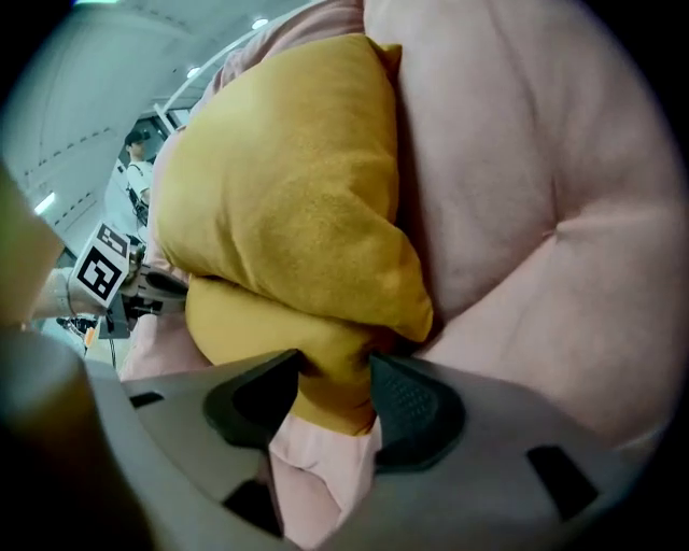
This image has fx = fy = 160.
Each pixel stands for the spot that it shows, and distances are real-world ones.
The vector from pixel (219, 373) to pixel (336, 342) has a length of 61 mm.
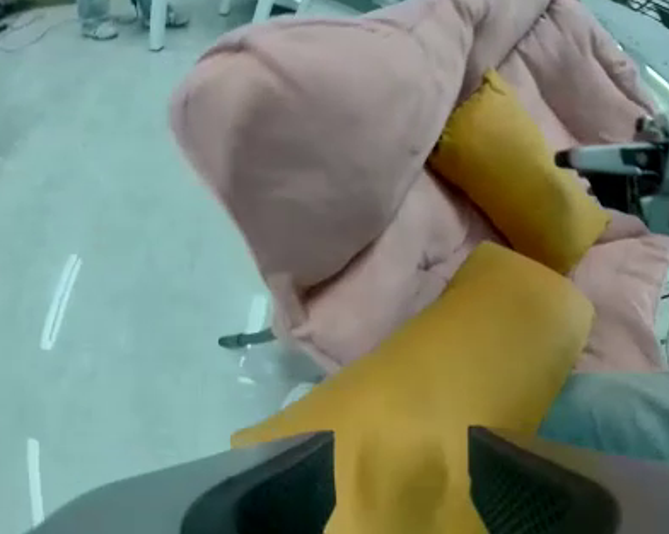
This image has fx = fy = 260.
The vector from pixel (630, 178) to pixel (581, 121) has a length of 292 mm.
